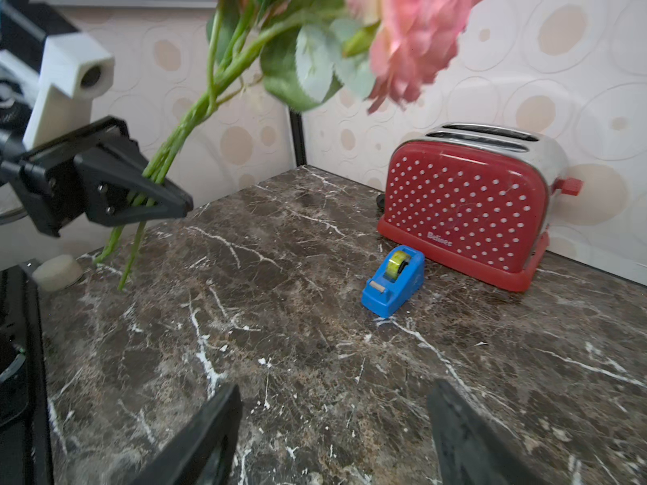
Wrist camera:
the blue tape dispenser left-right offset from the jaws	9.7 cm to the right
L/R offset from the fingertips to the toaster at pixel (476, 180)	20.0 cm to the right
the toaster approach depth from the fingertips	32.1 cm
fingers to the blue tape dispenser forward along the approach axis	29.1 cm
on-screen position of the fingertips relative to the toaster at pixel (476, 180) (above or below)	below
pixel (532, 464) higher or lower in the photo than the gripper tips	lower
